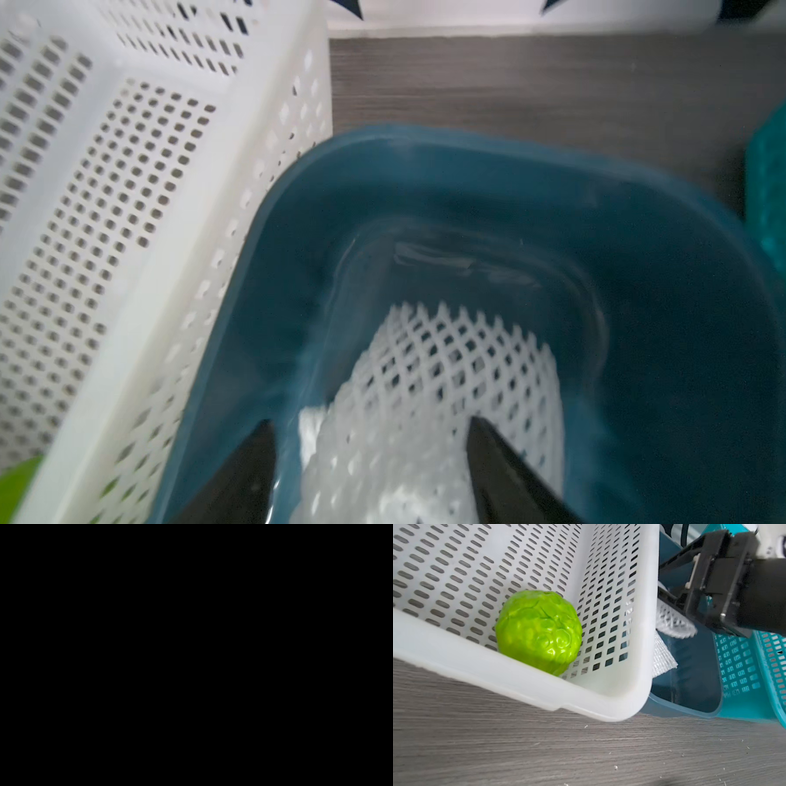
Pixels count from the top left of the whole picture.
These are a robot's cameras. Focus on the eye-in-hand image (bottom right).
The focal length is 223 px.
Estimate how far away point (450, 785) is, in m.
0.163
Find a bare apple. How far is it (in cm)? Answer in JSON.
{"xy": [538, 631], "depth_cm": 15.7}
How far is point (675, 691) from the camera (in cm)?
32.2
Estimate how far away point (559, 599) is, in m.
0.178
